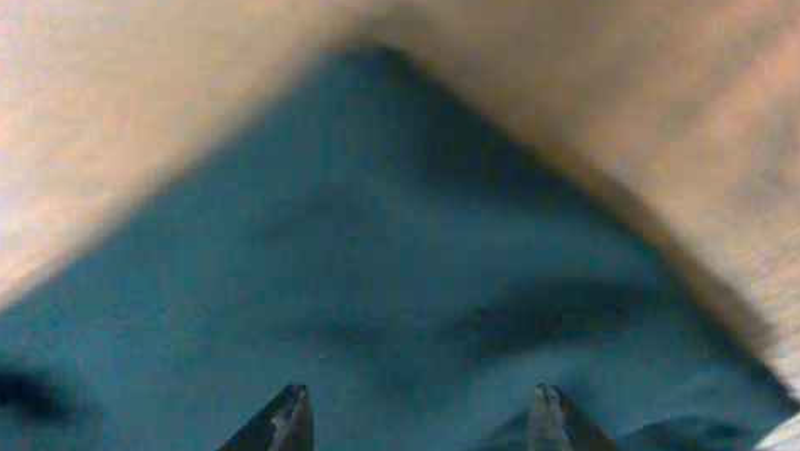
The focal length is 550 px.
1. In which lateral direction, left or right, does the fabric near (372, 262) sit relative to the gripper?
Left.
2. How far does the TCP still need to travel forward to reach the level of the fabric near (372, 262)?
Approximately 8 centimetres.
